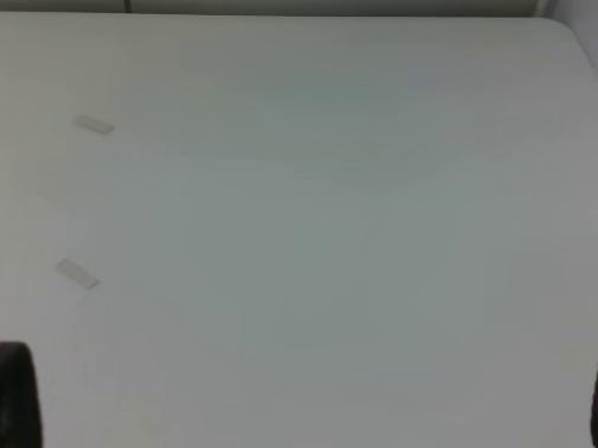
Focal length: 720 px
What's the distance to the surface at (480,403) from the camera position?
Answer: roughly 0.419 metres
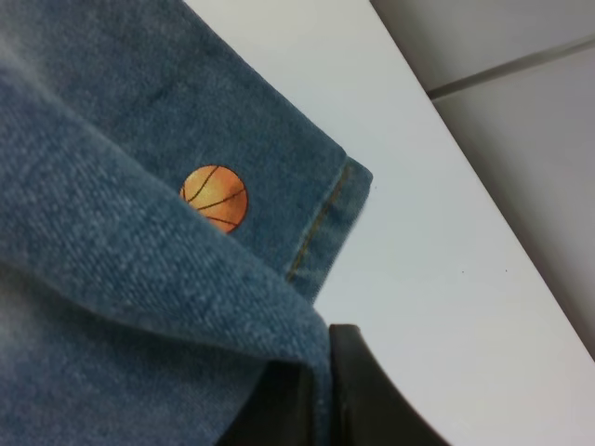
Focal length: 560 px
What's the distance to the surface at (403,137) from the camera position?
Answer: roughly 0.273 metres
